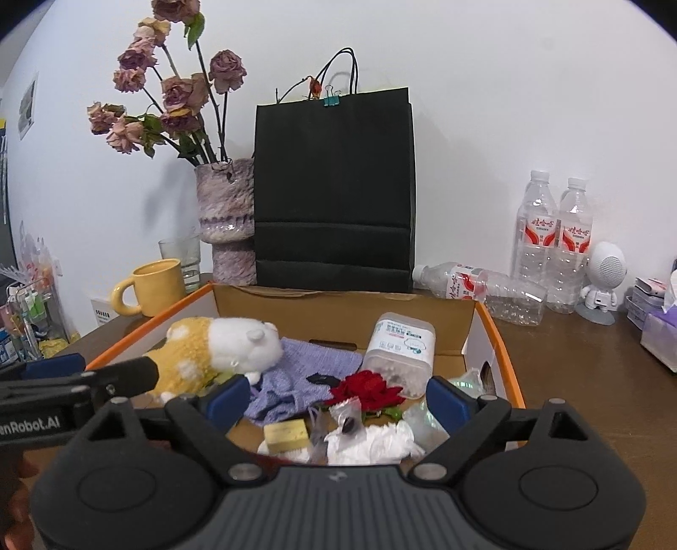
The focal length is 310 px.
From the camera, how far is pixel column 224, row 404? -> about 10.9 cm
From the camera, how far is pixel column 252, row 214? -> about 53.3 cm
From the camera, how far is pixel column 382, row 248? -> about 44.5 cm
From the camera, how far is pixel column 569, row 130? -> about 36.3 cm
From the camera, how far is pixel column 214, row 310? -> about 39.0 cm
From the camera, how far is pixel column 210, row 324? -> about 28.1 cm
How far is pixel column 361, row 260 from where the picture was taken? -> about 46.3 cm
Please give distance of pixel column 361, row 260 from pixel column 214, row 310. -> about 22.1 cm
